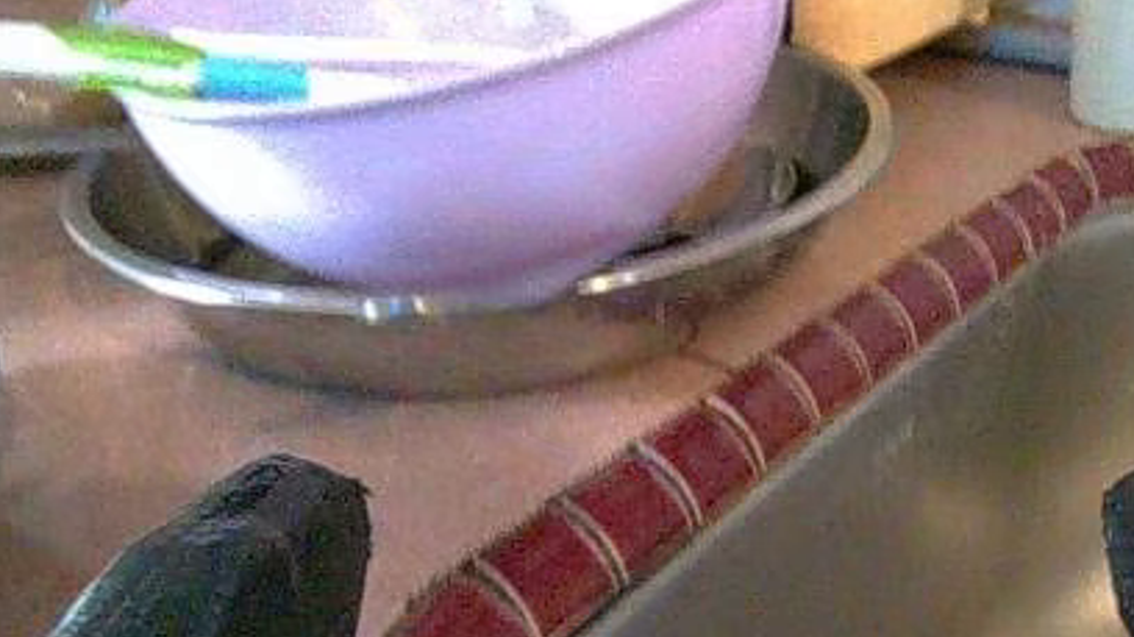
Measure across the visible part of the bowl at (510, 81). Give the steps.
Actual size ≈ 12.2 cm
Opposite edges: (148, 147), (777, 34)
Size in the image = √((777 - 148)² + (147 - 34)²) = 639 px
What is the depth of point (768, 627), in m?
0.223
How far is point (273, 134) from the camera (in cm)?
18.9
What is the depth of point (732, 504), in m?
0.206
